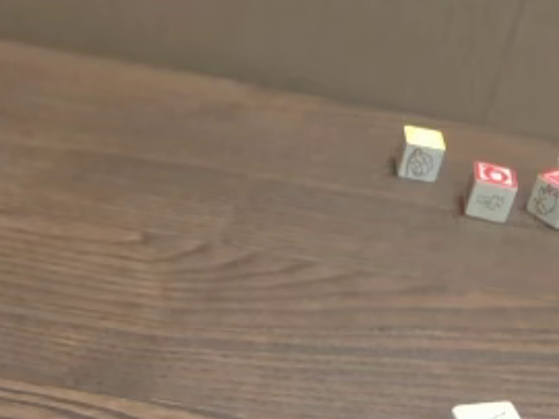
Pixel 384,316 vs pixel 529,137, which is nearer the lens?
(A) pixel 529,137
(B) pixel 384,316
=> B
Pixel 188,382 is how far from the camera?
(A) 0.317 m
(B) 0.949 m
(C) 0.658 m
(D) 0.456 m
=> A
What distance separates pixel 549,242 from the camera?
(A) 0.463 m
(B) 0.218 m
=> A
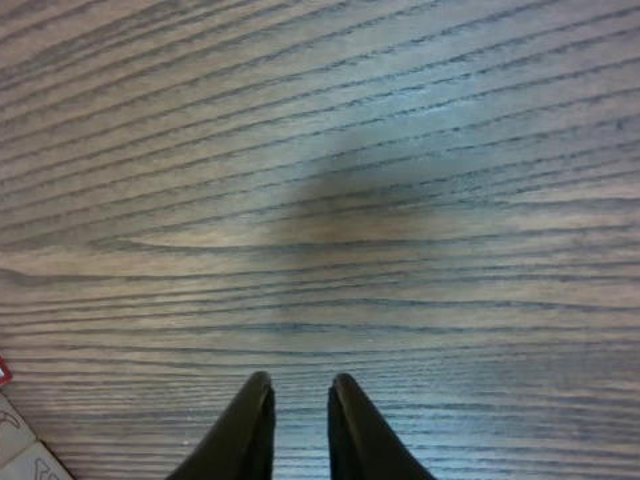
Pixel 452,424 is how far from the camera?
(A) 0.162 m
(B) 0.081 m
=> A
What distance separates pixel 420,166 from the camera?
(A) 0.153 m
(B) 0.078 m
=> A
